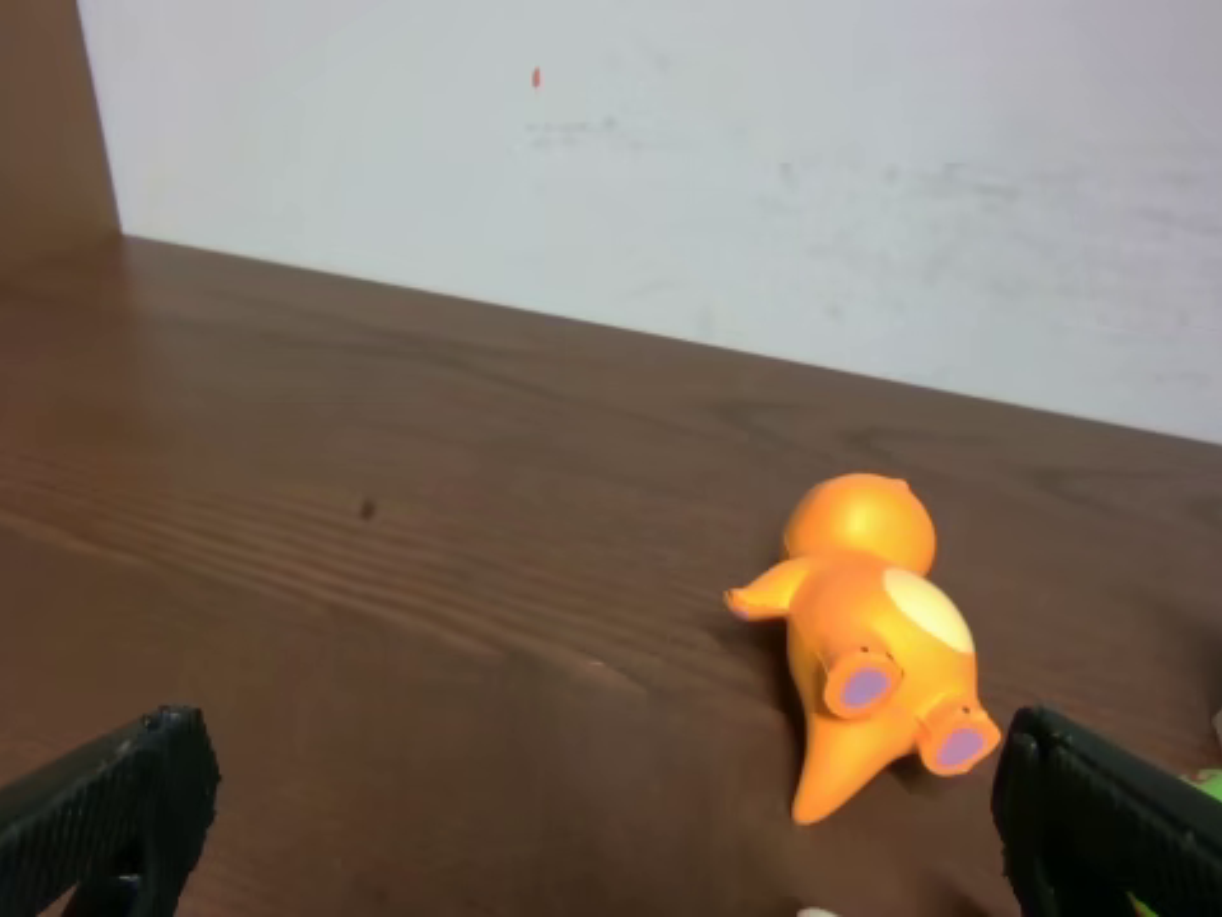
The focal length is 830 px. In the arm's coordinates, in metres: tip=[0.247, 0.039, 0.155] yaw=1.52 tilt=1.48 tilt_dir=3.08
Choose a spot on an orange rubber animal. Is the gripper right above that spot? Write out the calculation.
Orange rubber animal: pixel (882, 650)
Where the gripper would land: below the picture
Error right in the picture ~ 0.106 m
Error up in the picture ~ 0.133 m
Picture right, in the arm's axes = (cos(yaw), sin(yaw)) = (cos(1.52), sin(1.52)) = (0.051, 0.999)
Picture up, in the arm's axes = (-sin(yaw), cos(yaw)) = (-0.999, 0.051)
Move = error right * picture right + error up * picture up = 0.106 * (0.051, 0.999) + 0.133 * (-0.999, 0.051) = (-0.127, 0.113) m
New position = tip + move = (0.247, 0.039) + (-0.127, 0.113) = (0.120, 0.152) m
Length of the move = sqrt((-0.127)**2 + 0.113**2) = 0.170 m
Lined up (within 0.02 m)? 0.170 >= 0.02, so no
